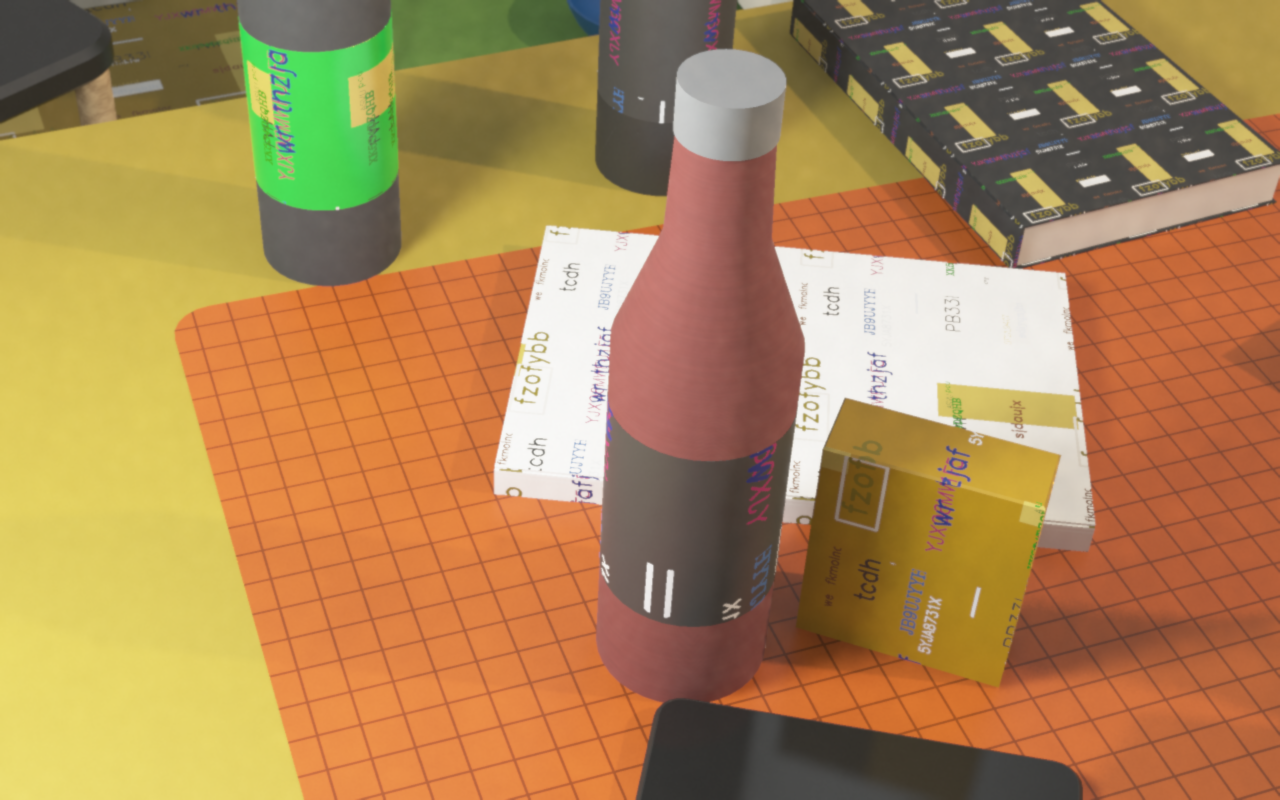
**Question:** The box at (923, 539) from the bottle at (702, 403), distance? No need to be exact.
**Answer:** 4 inches

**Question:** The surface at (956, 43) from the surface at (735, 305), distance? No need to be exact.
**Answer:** 17 inches

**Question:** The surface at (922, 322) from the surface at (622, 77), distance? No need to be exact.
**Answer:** 7 inches

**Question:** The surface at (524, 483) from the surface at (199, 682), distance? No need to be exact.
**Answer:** 6 inches

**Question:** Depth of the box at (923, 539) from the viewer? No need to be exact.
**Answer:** 25 inches

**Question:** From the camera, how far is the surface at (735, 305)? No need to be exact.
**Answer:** 22 inches

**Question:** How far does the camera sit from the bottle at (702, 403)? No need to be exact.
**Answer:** 22 inches

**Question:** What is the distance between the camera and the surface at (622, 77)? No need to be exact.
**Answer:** 33 inches

